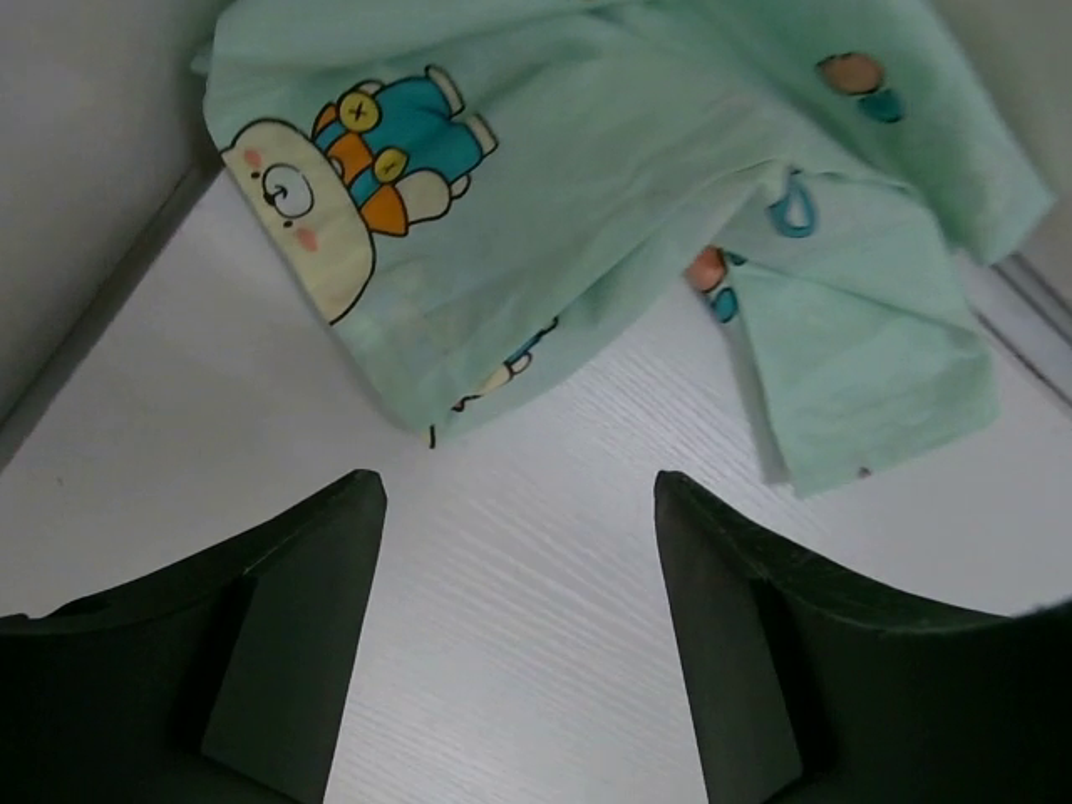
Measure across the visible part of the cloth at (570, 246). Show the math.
Physical span ≈ 28.7 cm
Edge pixels: (278, 246), (1014, 246)
Apparent span = 1014 − 278 = 736 px
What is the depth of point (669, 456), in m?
0.272
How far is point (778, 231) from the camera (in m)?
0.211
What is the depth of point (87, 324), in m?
0.222
